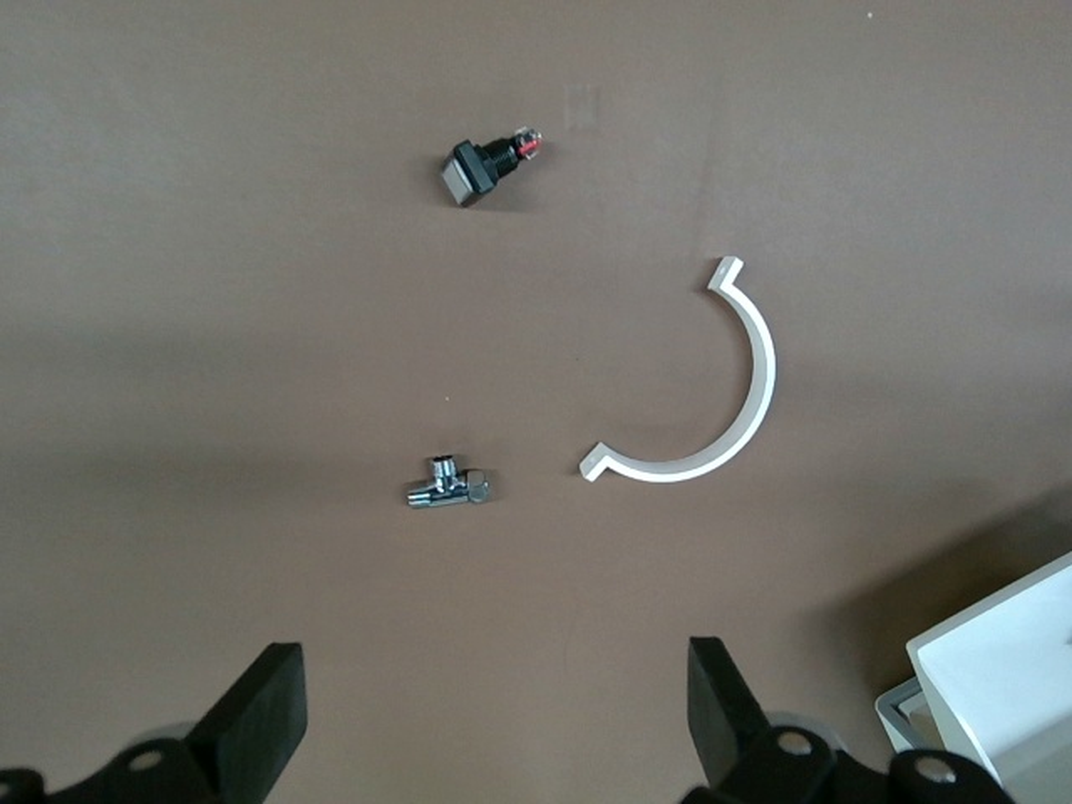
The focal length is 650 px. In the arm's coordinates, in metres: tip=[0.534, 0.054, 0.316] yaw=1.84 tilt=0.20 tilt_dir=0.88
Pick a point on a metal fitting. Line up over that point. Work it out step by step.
Metal fitting: at (453, 486)
Spot straight below the gripper: (475, 385)
Error right in the picture ≈ -0.021 m
Error up in the picture ≈ -0.071 m
Picture right, in the arm's axes = (cos(yaw), sin(yaw)) = (cos(1.84), sin(1.84)) = (-0.266, 0.964)
Picture up, in the arm's axes = (-sin(yaw), cos(yaw)) = (-0.964, -0.266)
Move = error right × picture right + error up × picture up = -0.021 × (-0.266, 0.964) + (-0.071) × (-0.964, -0.266) = (0.074, -0.001) m
Goal = tip + move = (0.534, 0.054) + (0.074, -0.001) = (0.608, 0.053) m
Length of the move = √(0.074² + (-0.001)²) = 0.074 m
Lined up to begin with (within 0.02 m)? 0.074 ≥ 0.02, so no
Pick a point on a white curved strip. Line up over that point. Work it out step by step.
White curved strip: at (731, 443)
Spot straight below the gripper: (475, 385)
Error right in the picture ≈ 0.192 m
Error up in the picture ≈ -0.049 m
Picture right, in the arm's axes = (cos(yaw), sin(yaw)) = (cos(1.84), sin(1.84)) = (-0.266, 0.964)
Picture up, in the arm's axes = (-sin(yaw), cos(yaw)) = (-0.964, -0.266)
Move = error right × picture right + error up × picture up = 0.192 × (-0.266, 0.964) + (-0.049) × (-0.964, -0.266) = (-0.004, 0.198) m
Goal = tip + move = (0.534, 0.054) + (-0.004, 0.198) = (0.530, 0.252) m
Length of the move = √((-0.004)² + 0.198²) = 0.198 m
Lined up to begin with (within 0.02 m)? 0.198 ≥ 0.02, so no
